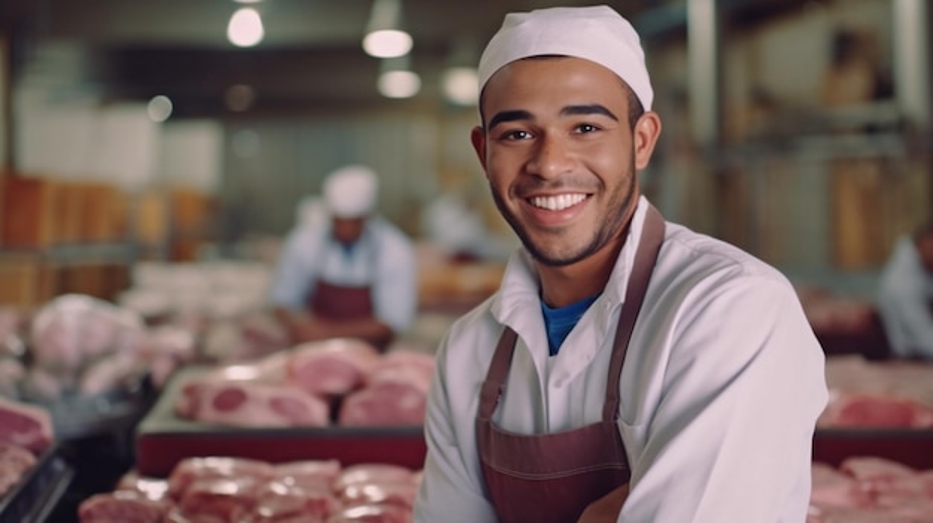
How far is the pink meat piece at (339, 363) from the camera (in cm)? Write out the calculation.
Endpoints: (288, 363), (377, 363)
Actual size ≈ 32.2 cm
Size in the image = 377 - 288 = 89 px
Focal length ≈ 1050 px
Distance from the camera = focal length · actual size / size in the image = 1050 · 32.2 / 89 = 379.9 cm
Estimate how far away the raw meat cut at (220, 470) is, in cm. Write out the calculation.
Endpoints: (168, 491), (272, 466)
Actual size ≈ 30.6 cm
Size in the image = √((272 - 168)² + (491 - 466)²) = 107 px
Distance from the camera = focal length · actual size / size in the image = 1050 · 30.6 / 107 = 300.3 cm
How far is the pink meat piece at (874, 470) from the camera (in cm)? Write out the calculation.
Endpoints: (841, 470), (916, 471)
Actual size ≈ 20.6 cm
Size in the image = √((916 - 841)² + (471 - 470)²) = 75 px
Distance from the camera = focal length · actual size / size in the image = 1050 · 20.6 / 75 = 288.4 cm
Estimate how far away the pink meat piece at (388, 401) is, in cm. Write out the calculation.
Endpoints: (342, 404), (425, 403)
Actual size ≈ 27.6 cm
Size in the image = √((425 - 342)² + (404 - 403)²) = 83 px
Distance from the camera = focal length · actual size / size in the image = 1050 · 27.6 / 83 = 349.2 cm
